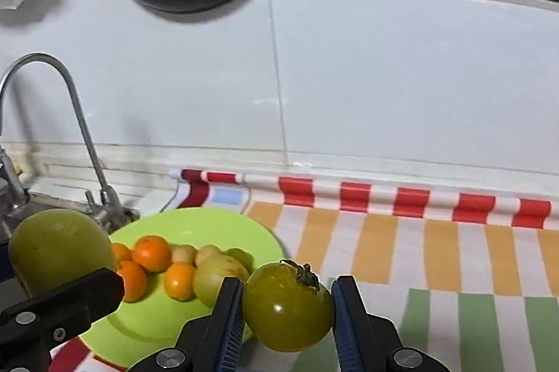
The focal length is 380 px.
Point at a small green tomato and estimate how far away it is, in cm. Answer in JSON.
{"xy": [288, 306], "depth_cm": 10.4}
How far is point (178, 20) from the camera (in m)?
0.393
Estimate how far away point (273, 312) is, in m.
0.105
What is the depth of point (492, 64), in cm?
32.2
